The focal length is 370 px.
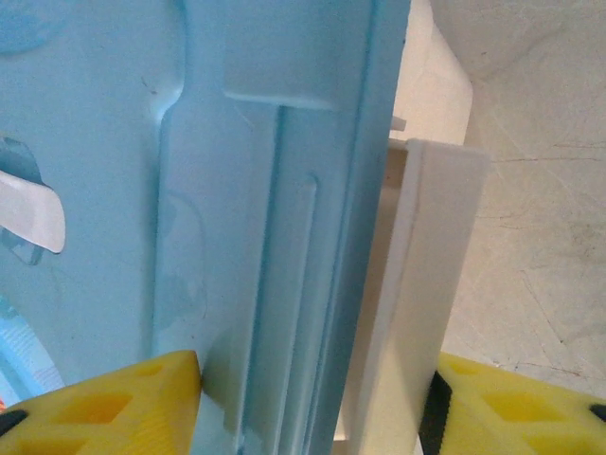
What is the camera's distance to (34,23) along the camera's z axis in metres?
0.13

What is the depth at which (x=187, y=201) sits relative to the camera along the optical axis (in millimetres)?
88

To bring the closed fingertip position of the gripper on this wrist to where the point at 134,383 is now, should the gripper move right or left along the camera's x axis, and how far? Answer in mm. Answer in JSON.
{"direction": "left", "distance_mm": 34}

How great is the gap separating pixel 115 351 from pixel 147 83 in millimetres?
83

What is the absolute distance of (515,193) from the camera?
0.20 meters

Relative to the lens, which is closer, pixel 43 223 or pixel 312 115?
pixel 312 115

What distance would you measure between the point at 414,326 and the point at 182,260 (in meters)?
0.06

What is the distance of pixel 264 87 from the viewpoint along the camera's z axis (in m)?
0.07

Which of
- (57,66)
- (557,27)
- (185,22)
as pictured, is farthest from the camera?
(557,27)

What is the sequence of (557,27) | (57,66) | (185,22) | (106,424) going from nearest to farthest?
(106,424), (185,22), (57,66), (557,27)

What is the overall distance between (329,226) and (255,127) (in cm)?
2.4

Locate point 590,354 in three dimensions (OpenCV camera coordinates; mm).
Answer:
(148, 64, 188)

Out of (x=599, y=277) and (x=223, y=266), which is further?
(x=599, y=277)

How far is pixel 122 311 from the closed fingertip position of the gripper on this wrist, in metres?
0.06

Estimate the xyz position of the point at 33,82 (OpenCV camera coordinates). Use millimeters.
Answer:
(-95, -53, 133)

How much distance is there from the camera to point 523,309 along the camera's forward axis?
0.20 metres

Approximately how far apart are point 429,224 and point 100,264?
10.1cm

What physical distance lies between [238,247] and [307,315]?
2.1cm

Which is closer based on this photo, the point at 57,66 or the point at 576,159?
the point at 57,66

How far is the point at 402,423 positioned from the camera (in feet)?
0.26

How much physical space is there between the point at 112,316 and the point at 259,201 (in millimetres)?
75

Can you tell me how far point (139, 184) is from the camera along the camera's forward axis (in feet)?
0.33

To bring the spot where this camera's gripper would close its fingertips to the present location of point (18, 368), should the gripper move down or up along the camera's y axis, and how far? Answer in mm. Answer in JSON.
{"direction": "down", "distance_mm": 36}

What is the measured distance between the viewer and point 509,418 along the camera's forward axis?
0.07 metres

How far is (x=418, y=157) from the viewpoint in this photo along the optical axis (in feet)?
0.20

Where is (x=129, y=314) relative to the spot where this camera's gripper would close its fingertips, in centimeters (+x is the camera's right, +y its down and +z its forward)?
(-5.2, -1.0, 1.8)

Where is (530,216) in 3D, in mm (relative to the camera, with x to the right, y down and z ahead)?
(124, -7, 197)
